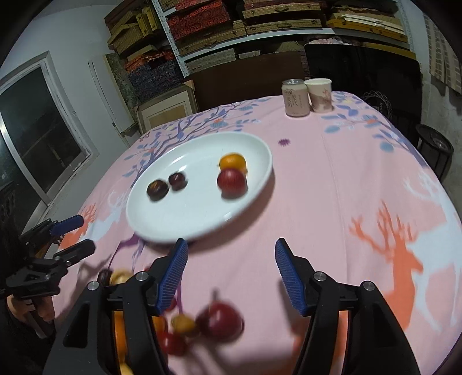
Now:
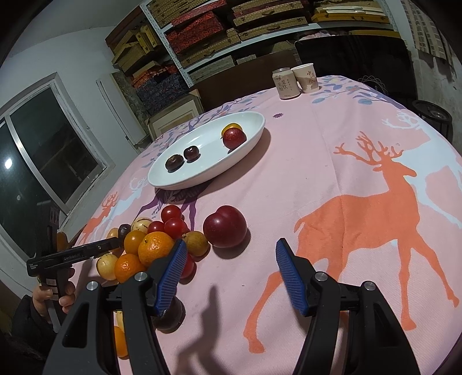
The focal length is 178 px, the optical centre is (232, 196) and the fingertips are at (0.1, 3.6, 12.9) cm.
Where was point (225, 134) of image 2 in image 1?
[222, 176]
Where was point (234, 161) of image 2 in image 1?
[230, 221]
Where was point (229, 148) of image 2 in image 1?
[222, 193]
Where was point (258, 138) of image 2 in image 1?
[262, 190]
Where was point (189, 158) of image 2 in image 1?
[175, 185]
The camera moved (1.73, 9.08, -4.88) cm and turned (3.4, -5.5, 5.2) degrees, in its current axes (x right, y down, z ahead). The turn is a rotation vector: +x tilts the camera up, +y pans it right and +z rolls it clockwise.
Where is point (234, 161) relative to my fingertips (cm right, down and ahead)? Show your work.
In image 1: (230, 221)
Lens distortion: small
Corrected for the turn = (230, 221) rotated by (-3.4, 5.5, -5.2) degrees = (250, 231)
Disparity in y = 231 - 161 = 70 px
Pixels from centre = 231 - 196 = 35 px
Depth = (focal length * move down - pixels from centre * move ahead) / disparity = (178 * 9.08 - 35 * (-4.88)) / 70 = (1616.24 - (-170.8)) / 70 = 1787.04 / 70 = 25.5 cm
Right of the camera = (x - centre x) * depth / focal length = (234 - 232) * 25.5 / 178 = 0.3 cm
Down from the camera = (y - centre y) * depth / focal length = (161 - 196) * 25.5 / 178 = -5.0 cm
From the fingertips = (right, down, depth) - fingertips = (0.3, -5.0, 25.5) - (0.1, 3.6, 12.9) = (0.2, -8.6, 12.6) cm
Between the fingers? no
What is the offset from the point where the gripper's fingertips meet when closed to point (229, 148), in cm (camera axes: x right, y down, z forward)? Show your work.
In image 1: (222, 193)
Lens distortion: small
Corrected for the turn = (222, 193) rotated by (-3.4, 5.5, -5.2) degrees = (239, 204)
Disparity in y = 204 - 148 = 56 px
Pixels from centre = 204 - 196 = 8 px
Depth = (focal length * move down - pixels from centre * move ahead) / disparity = (178 * 9.08 - 8 * (-4.88)) / 56 = (1616.24 - (-39.04)) / 56 = 1655.28 / 56 = 29.6 cm
Right of the camera ~ -0.5 cm
Down from the camera ~ -8.2 cm
From the fingertips = (right, down, depth) - fingertips = (-0.5, -8.2, 29.6) - (0.1, 3.6, 12.9) = (-0.6, -11.8, 16.7) cm
Between the fingers? no
